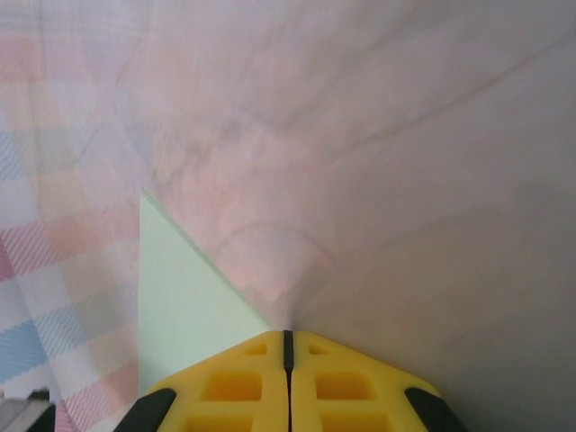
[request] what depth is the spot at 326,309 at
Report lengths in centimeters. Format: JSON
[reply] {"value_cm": 8.3}
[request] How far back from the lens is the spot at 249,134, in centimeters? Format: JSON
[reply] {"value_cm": 8.4}
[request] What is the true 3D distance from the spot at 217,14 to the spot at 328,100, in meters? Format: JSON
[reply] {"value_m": 0.036}
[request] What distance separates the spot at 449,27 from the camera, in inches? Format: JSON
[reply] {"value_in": 1.9}
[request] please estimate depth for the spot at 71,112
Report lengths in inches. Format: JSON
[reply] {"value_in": 6.6}
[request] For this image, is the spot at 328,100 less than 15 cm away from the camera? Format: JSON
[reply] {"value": true}
